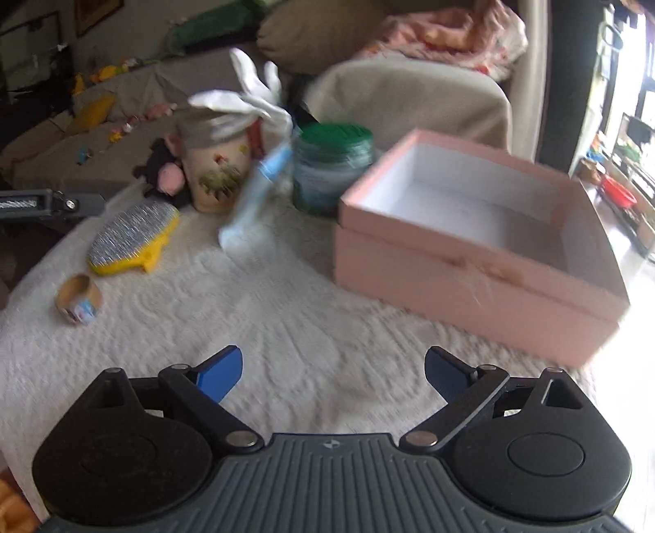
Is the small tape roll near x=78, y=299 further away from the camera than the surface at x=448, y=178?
Nope.

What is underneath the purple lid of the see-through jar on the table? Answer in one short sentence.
The jar's lid is green, not purple, and I can't make out what is inside.

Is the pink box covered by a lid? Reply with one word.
No

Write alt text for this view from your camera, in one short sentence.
A robot gripper faces a cloth-covered table holding an open pink box, jars, a white glove and other small items.

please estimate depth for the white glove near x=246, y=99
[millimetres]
256 millimetres.

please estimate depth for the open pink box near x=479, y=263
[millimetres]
158 millimetres.

